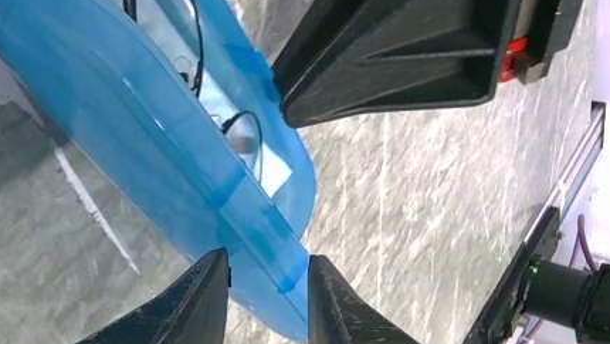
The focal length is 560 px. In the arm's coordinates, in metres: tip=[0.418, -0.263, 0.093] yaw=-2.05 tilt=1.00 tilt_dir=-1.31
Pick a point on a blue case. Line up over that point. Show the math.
Blue case: at (87, 64)
Spot straight below the gripper: (249, 259)
Offset right in the image ≈ -0.037 m
Offset up in the image ≈ 0.053 m
Image right, in the arm's axes = (cos(yaw), sin(yaw)) = (cos(-2.05), sin(-2.05)) = (-0.461, -0.887)
Image up, in the arm's axes = (-sin(yaw), cos(yaw)) = (0.887, -0.461)
Move = offset right × image right + offset up × image up = -0.037 × (-0.461, -0.887) + 0.053 × (0.887, -0.461) = (0.064, 0.008) m
Target = tip + move = (0.418, -0.263) + (0.064, 0.008) = (0.482, -0.255) m
Distance to move = √(0.064² + 0.008²) = 0.064 m
Already lined up (within 0.02 m)? 0.064 ≥ 0.02, so no
